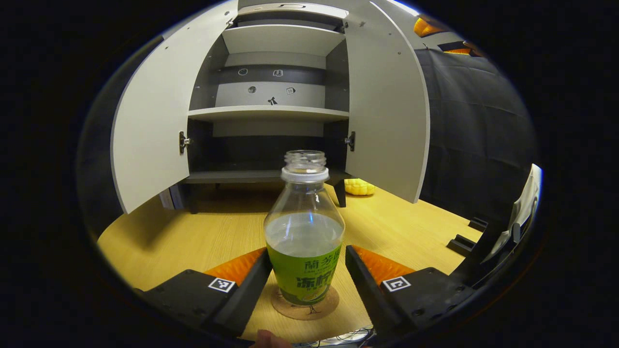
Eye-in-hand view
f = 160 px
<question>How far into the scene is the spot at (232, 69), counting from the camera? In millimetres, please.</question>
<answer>Approximately 477 mm.</answer>
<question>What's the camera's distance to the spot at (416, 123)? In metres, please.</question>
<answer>The depth is 0.201 m.</answer>
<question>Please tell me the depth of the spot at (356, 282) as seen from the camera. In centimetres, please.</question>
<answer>The depth is 9.1 cm.</answer>
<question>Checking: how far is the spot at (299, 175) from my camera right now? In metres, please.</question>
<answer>About 0.096 m from the camera.</answer>
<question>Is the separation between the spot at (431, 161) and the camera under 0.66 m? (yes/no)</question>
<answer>no</answer>
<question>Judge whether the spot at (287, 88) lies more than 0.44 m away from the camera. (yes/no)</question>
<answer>yes</answer>
